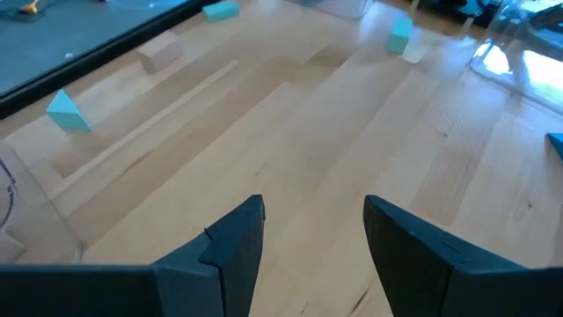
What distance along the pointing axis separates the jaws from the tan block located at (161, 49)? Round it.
Looks like 36 centimeters.
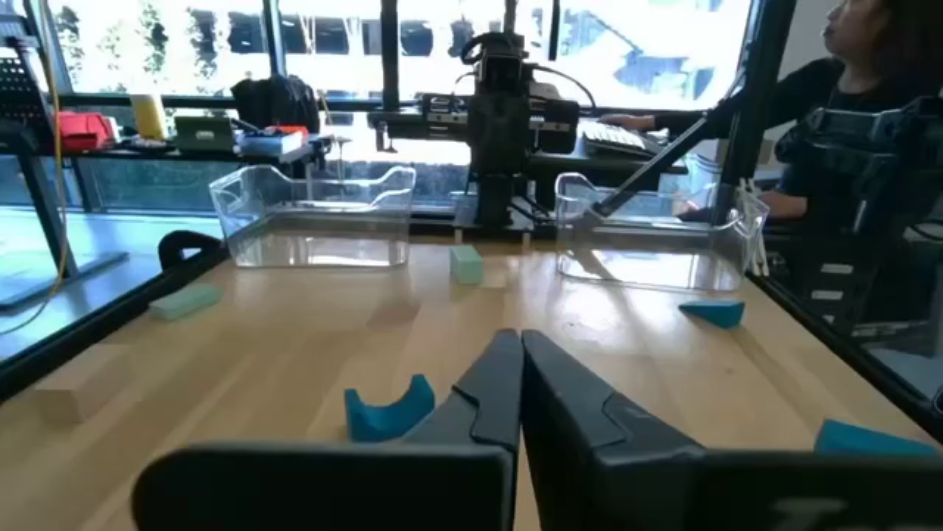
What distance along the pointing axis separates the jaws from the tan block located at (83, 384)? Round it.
Looks like 20 centimeters.
